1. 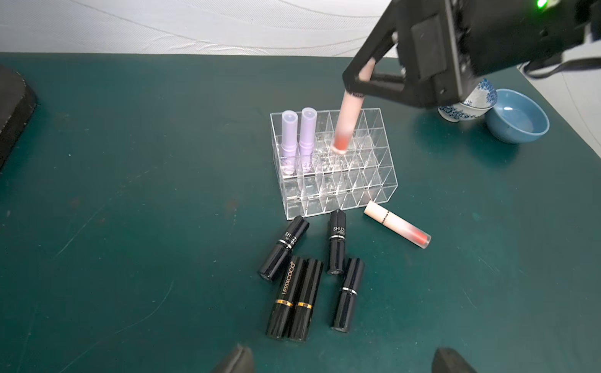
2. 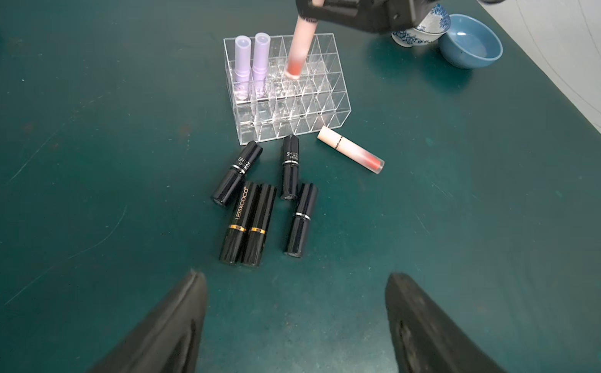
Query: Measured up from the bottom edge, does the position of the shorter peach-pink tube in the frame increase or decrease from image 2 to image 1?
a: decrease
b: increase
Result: a
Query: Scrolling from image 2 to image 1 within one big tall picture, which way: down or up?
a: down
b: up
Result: b
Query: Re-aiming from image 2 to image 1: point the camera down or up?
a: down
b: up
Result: b
